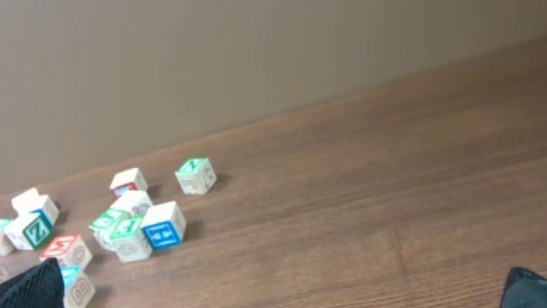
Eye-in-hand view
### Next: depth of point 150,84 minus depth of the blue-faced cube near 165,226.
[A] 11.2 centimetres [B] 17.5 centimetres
B

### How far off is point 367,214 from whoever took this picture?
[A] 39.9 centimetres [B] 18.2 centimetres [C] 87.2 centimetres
A

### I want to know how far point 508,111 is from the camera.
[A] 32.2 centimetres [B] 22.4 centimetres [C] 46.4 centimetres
C

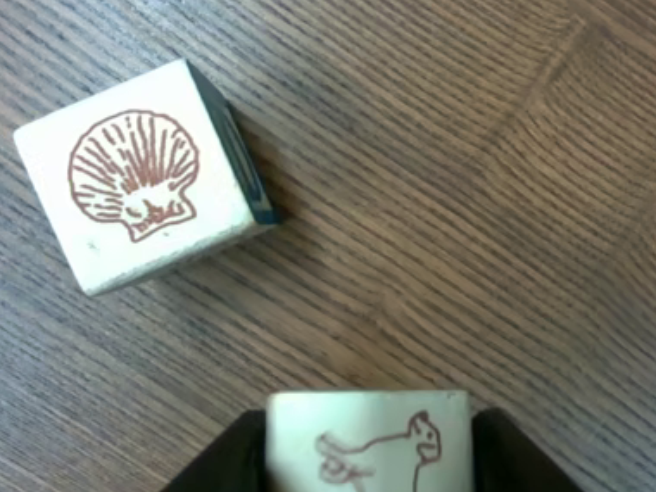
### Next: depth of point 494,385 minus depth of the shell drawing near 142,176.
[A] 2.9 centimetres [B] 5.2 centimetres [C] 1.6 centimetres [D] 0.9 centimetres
A

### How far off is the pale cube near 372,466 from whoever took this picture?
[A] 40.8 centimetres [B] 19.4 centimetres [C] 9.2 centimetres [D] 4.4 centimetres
C

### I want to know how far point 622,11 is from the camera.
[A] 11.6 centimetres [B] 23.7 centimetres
A

